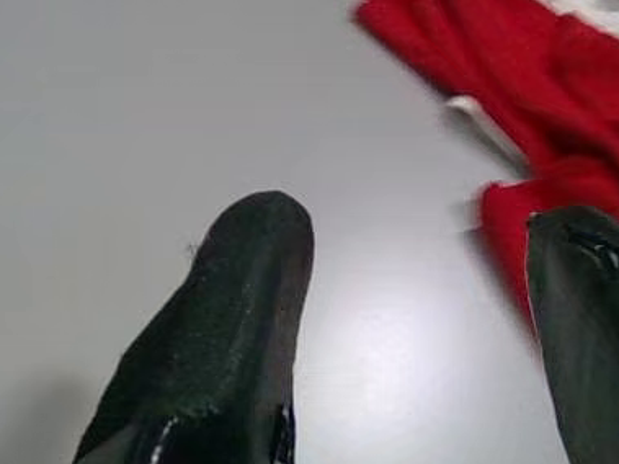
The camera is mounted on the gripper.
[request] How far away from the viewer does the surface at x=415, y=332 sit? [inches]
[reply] Roughly 9.0 inches from the viewpoint.
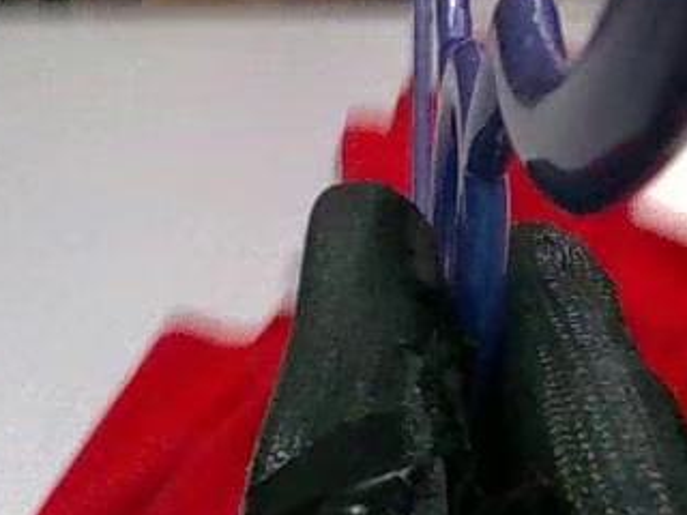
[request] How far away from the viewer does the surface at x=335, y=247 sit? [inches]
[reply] Roughly 3.0 inches from the viewpoint.
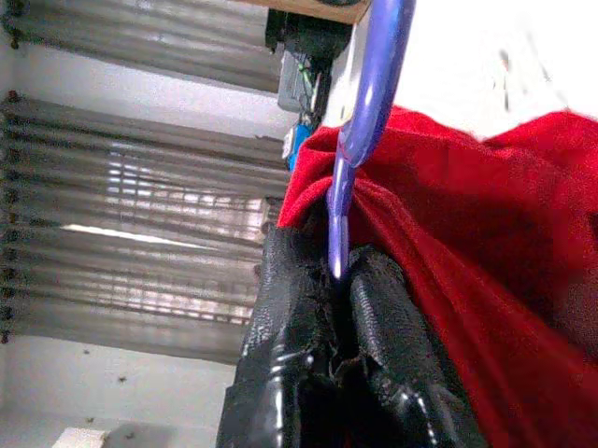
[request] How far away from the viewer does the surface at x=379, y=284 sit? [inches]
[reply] Roughly 2.8 inches from the viewpoint.
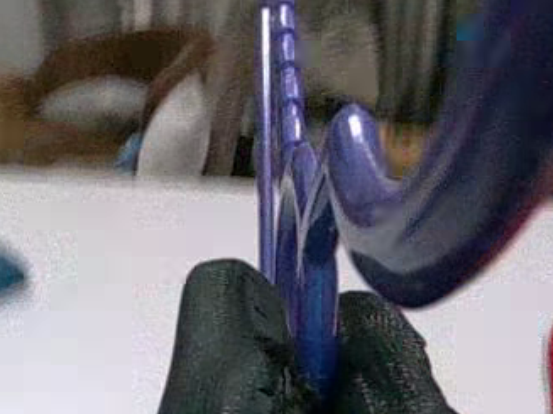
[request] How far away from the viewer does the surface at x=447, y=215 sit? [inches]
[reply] Roughly 2.2 inches from the viewpoint.
